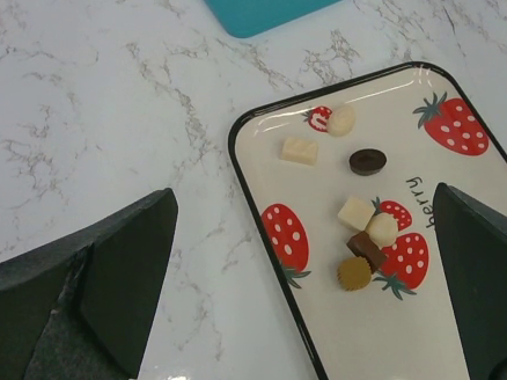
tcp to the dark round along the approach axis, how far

Around 18.8 cm to go.

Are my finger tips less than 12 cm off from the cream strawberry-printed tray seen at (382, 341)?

No

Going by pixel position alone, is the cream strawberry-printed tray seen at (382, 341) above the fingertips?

No.

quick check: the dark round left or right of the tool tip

Easy: right.

